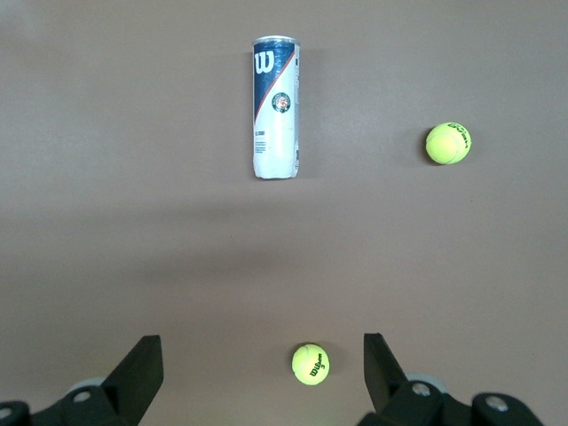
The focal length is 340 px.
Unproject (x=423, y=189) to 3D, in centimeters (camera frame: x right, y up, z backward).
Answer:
(24.2, 4.4, -60.3)

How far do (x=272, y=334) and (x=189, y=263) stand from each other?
20.8 centimetres

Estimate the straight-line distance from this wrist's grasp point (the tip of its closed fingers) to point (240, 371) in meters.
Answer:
0.57

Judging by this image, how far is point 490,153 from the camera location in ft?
1.93

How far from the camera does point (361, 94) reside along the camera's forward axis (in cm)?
57.9

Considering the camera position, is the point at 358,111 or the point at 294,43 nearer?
the point at 294,43

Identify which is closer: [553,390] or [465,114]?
[465,114]

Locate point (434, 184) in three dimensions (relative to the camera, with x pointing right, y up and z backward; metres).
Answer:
(0.260, 0.053, -0.601)

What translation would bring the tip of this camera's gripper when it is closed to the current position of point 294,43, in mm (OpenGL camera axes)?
(23, 316, -348)

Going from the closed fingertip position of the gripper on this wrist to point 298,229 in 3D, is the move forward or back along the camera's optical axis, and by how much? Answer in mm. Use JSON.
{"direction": "forward", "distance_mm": 459}

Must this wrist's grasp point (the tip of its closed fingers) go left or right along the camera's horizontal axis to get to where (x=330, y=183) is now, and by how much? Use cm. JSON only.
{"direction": "right", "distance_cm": 8.9}

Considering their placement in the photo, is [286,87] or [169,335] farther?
[169,335]

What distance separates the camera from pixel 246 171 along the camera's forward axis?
0.61 meters

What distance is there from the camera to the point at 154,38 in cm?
57.2

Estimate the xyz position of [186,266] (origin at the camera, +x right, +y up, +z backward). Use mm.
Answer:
(-185, -98, -640)

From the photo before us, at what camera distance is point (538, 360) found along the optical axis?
0.65 m

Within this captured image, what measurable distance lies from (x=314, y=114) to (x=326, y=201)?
152 mm

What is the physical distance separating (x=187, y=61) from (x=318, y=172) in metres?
0.29

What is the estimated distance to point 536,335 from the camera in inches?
25.32

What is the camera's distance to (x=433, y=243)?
24.38 inches

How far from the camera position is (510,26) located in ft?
1.81

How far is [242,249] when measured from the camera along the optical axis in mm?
632

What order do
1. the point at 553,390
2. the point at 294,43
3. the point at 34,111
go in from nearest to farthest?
the point at 294,43 → the point at 34,111 → the point at 553,390

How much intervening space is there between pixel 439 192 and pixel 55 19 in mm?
719

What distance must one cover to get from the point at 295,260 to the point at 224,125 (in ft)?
0.89

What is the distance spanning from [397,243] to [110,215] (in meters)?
0.53

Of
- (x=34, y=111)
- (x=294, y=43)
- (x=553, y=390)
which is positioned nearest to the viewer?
(x=294, y=43)
